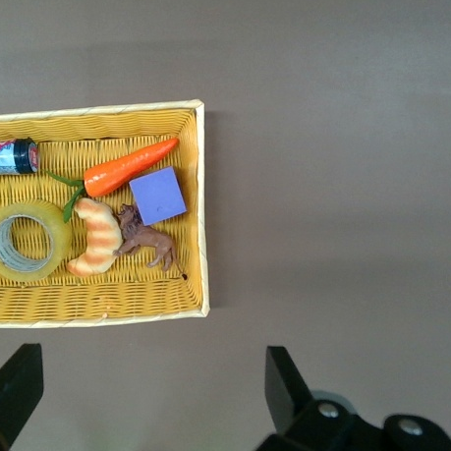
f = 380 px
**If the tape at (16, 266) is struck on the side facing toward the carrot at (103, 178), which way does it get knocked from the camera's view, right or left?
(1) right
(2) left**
(2)

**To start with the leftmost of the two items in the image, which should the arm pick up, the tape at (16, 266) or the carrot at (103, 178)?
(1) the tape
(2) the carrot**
(1)

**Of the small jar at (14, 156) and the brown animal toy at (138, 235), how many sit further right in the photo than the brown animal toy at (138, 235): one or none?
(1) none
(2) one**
(1)

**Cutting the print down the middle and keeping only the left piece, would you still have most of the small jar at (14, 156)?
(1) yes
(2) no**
(1)

